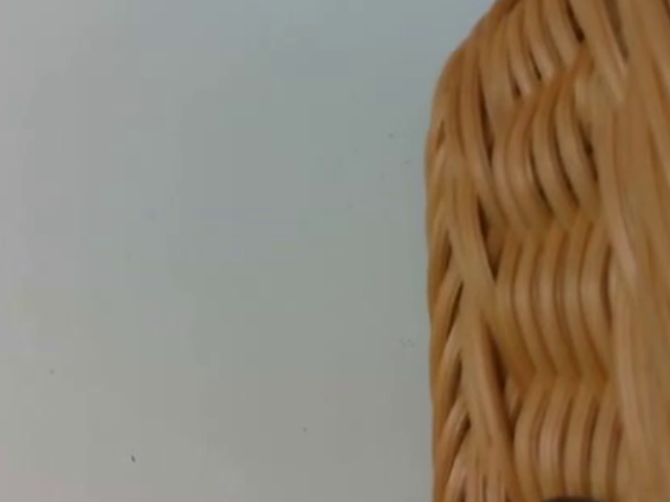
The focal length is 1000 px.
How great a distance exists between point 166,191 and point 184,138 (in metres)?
0.017

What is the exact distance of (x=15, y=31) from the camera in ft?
0.874

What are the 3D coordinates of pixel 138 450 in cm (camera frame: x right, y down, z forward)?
(-4.9, 5.0, 24.8)

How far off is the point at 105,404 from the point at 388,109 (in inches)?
4.92

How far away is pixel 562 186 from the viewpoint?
14.4cm

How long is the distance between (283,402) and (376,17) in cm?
12.6

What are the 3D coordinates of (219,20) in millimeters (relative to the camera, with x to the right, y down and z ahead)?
(-34, -67, 293)

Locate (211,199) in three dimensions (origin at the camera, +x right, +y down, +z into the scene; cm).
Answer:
(-3.4, -1.4, 27.5)

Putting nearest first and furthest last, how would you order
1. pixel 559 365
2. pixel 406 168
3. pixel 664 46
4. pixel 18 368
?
1. pixel 664 46
2. pixel 559 365
3. pixel 18 368
4. pixel 406 168

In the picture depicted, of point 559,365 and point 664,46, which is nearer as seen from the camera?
point 664,46

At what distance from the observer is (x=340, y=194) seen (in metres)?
0.292

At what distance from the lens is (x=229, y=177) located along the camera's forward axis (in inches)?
11.01

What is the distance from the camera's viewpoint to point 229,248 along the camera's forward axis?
0.273 m

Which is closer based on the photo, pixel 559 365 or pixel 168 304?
pixel 559 365

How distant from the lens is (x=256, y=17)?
0.981 ft

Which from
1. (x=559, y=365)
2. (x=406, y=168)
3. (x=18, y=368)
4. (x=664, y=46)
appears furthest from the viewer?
(x=406, y=168)

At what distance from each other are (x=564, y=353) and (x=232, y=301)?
141 mm

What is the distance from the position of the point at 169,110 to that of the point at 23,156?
0.043 meters

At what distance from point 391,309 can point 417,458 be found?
4.2 centimetres

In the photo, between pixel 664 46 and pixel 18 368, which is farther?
pixel 18 368

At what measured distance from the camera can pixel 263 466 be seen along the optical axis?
0.851ft

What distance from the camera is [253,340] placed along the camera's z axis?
26.9 centimetres

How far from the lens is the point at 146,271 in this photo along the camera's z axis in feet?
0.859
